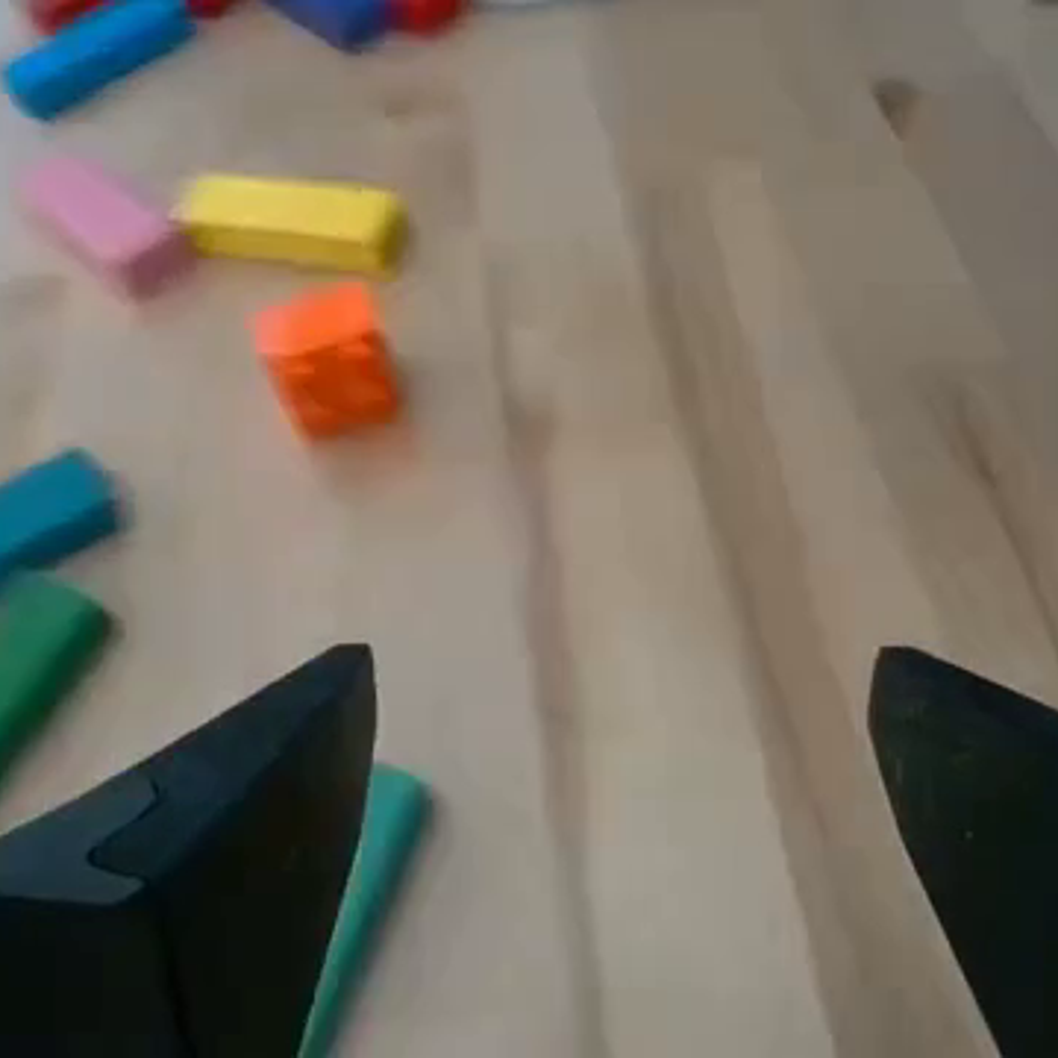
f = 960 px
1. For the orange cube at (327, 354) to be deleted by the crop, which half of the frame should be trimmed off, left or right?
Left.
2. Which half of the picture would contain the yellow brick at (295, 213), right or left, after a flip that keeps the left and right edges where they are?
Left.
